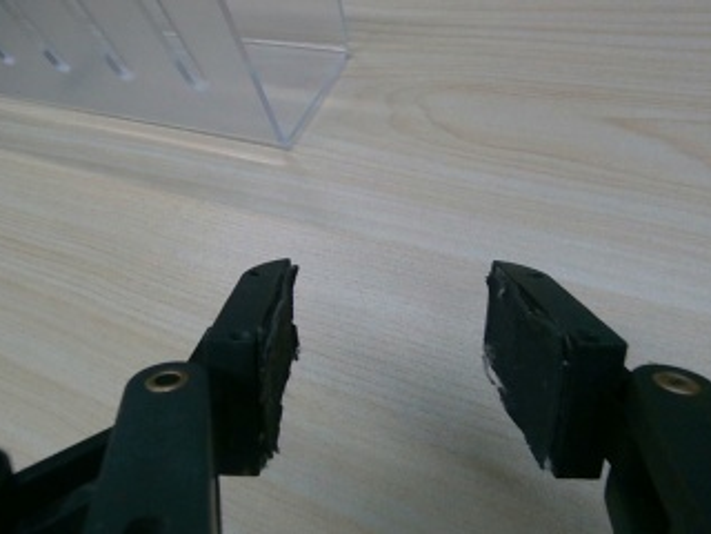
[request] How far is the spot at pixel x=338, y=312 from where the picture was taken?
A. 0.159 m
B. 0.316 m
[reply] A. 0.159 m
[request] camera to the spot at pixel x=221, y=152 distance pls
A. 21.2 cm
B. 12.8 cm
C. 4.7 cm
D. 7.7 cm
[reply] A. 21.2 cm
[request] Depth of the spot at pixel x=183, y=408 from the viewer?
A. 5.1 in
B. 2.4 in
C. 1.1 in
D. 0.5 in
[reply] B. 2.4 in
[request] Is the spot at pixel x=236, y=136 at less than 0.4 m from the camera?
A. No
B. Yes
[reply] B. Yes
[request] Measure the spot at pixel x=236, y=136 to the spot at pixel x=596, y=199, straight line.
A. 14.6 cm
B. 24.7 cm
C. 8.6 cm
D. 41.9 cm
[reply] A. 14.6 cm
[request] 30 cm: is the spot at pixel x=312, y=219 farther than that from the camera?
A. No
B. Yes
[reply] A. No
